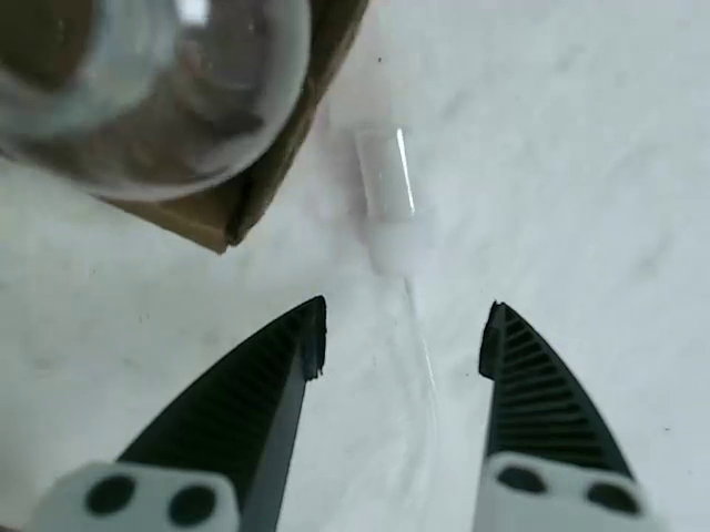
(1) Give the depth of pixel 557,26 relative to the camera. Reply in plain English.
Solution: The camera is 16.2cm from pixel 557,26.
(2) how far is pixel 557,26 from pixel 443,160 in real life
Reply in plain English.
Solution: They're about 5.5cm apart.
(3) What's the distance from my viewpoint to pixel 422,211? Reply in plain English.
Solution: 18.0cm or so.
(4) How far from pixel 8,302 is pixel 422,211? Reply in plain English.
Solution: My estimate is 15.0cm.
